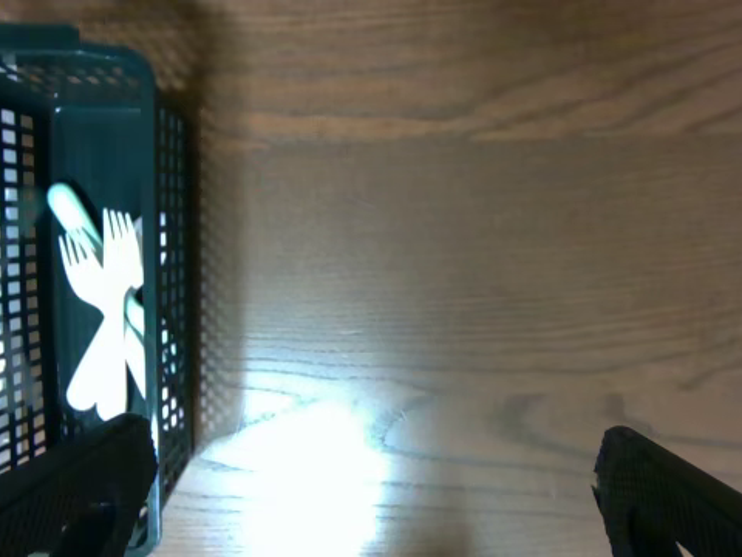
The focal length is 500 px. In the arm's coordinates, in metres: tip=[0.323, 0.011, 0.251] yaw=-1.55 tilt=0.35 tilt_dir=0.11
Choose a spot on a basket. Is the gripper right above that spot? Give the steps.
Basket: pixel (47, 113)
Spot straight below the gripper: (385, 297)
Gap right in the image ≈ -0.235 m
Gap up in the image ≈ 0.127 m
Image right, in the arm's axes = (cos(yaw), sin(yaw)) = (cos(-1.55), sin(-1.55)) = (0.021, -1.000)
Image up, in the arm's axes = (-sin(yaw), cos(yaw)) = (1.000, 0.021)
Move = gap right × image right + gap up × image up = -0.235 × (0.021, -1.000) + 0.127 × (1.000, 0.021) = (0.122, 0.238) m
New position = tip + move = (0.323, 0.011) + (0.122, 0.238) = (0.445, 0.249) m
Distance to move = √(0.122² + 0.238²) = 0.267 m
Lined up (within 0.02 m)? 0.267 ≥ 0.02, so no
